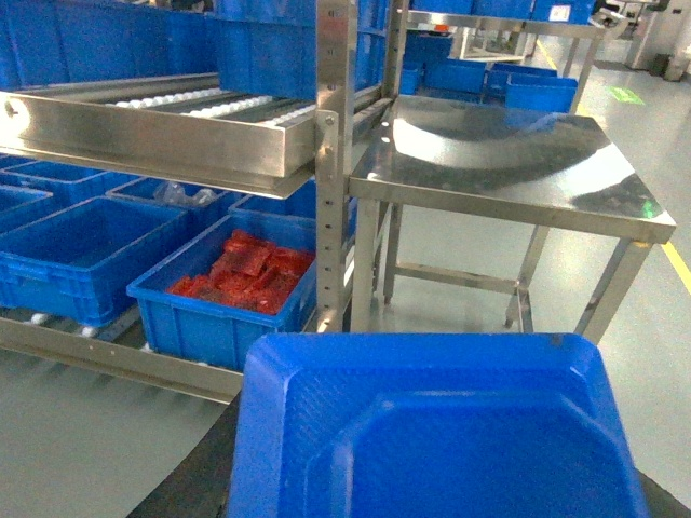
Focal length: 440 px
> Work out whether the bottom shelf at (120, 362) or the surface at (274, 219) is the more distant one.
The surface at (274, 219) is the more distant one.
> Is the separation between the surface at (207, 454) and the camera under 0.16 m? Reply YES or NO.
YES
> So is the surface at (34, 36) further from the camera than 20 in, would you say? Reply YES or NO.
YES
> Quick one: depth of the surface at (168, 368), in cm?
Looks like 97.4 cm.
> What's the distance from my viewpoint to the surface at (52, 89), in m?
About 0.739 m.
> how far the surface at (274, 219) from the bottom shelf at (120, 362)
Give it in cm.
Approximately 56.0 cm.
